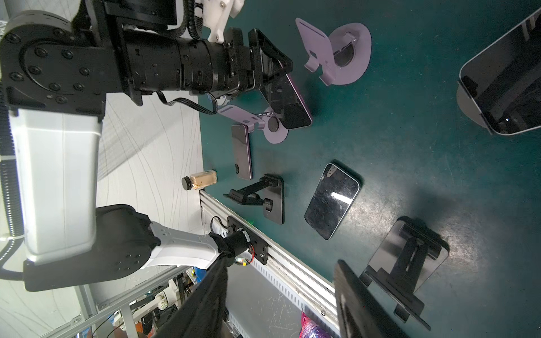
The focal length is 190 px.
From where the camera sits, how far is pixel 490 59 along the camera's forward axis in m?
0.17

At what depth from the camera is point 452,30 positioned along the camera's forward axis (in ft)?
0.74

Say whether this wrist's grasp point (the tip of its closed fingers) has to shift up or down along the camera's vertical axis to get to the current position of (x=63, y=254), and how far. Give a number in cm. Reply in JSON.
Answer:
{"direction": "down", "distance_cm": 4.6}

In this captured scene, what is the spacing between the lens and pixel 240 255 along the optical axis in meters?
0.60

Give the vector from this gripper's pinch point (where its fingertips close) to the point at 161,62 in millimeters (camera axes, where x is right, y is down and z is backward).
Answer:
(-120, -148, -99)

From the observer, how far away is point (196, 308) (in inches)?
2.68

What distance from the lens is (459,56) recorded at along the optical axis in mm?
226

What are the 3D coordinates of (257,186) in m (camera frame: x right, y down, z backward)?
(-0.046, 0.047, -0.442)

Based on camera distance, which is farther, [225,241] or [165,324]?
[225,241]

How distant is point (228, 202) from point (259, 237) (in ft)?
0.59

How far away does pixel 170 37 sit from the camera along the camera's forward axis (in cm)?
19.8

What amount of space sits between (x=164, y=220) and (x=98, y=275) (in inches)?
20.07

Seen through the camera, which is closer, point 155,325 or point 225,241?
point 225,241

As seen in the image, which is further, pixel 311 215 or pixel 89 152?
pixel 311 215

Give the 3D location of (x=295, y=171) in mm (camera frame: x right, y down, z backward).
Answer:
(42, 15, -431)

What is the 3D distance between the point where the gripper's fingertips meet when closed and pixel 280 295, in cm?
53.5

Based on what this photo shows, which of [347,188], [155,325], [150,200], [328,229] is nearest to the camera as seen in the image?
[347,188]

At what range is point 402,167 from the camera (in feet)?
0.93

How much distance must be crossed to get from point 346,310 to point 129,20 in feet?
0.85

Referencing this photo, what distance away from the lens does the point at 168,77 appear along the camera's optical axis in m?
0.20

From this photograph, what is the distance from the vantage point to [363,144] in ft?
1.05

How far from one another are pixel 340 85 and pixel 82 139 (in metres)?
0.35

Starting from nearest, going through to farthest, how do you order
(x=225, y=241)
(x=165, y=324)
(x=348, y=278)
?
1. (x=165, y=324)
2. (x=348, y=278)
3. (x=225, y=241)

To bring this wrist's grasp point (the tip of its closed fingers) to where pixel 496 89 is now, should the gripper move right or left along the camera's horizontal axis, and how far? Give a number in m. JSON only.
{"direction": "right", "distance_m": 0.197}

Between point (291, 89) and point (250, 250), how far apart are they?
0.46 meters

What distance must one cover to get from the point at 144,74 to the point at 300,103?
0.683ft

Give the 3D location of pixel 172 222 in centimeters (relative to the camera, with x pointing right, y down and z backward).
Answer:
(-41.2, 21.4, -74.3)
